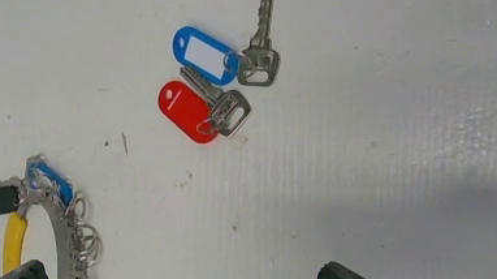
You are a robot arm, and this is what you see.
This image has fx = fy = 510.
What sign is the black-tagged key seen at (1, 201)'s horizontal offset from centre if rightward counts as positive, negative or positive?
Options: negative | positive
negative
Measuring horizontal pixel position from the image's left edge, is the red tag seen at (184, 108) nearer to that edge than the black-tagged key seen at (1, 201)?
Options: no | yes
no
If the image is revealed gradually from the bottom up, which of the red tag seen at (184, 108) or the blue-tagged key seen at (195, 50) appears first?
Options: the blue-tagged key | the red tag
the red tag
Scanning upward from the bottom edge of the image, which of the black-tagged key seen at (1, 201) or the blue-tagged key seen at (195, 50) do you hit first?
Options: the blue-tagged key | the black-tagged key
the black-tagged key
